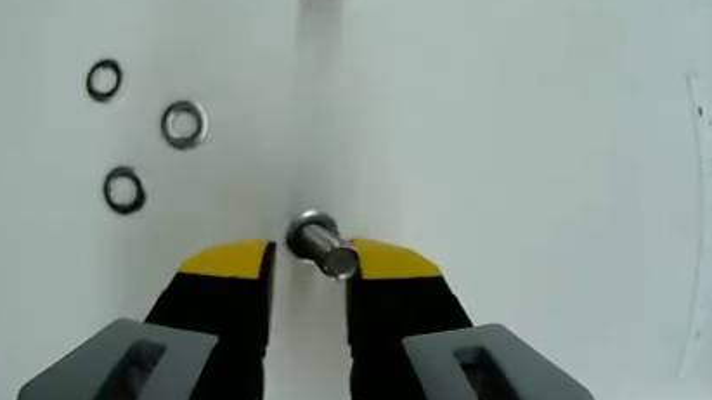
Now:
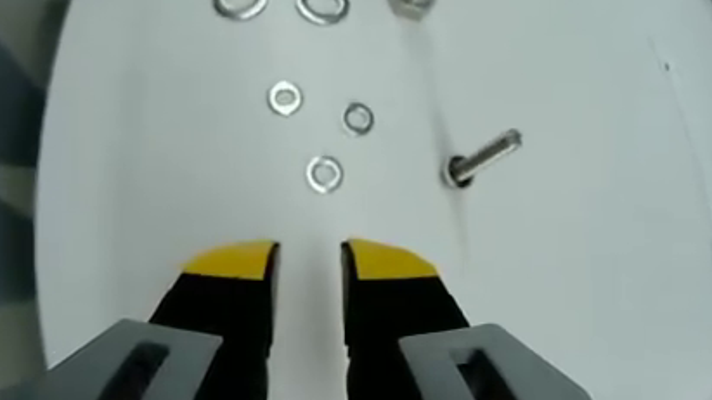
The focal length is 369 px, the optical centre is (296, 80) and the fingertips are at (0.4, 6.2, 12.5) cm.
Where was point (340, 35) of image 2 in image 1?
out of view
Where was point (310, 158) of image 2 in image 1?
[112, 163]
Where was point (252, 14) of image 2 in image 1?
out of view
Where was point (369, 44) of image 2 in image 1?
[245, 9]
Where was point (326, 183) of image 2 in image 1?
[122, 201]
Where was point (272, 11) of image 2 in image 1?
out of view
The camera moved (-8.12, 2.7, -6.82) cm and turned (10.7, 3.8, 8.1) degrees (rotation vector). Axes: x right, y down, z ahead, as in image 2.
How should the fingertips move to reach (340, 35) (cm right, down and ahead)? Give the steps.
In image 1: out of view, so can't triangulate
Depth ≈ 22.7 cm
Right of the camera = (x − centre x) × depth ÷ focal length = (340 − 296) × 22.7 ÷ 369 = 2.7 cm
Down from the camera = (y − centre y) × depth ÷ focal length = (35 − 80) × 22.7 ÷ 369 = -2.8 cm
From the fingertips = (right, down, depth) − fingertips = (2.7, -2.8, 22.7) − (0.4, 6.2, 12.5) = (2.3, -9.0, 10.2) cm
Is that point where the fingertips would close? no
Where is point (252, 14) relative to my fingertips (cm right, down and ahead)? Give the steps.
In image 1: out of view, so can't triangulate
Depth ≈ 22.9 cm
Right of the camera = (x − centre x) × depth ÷ focal length = (252 − 296) × 22.9 ÷ 369 = -2.7 cm
Down from the camera = (y − centre y) × depth ÷ focal length = (14 − 80) × 22.9 ÷ 369 = -4.1 cm
From the fingertips = (right, down, depth) − fingertips = (-2.7, -4.1, 22.9) − (0.4, 6.2, 12.5) = (-3.1, -10.3, 10.4) cm
Is that point where the fingertips would close? no
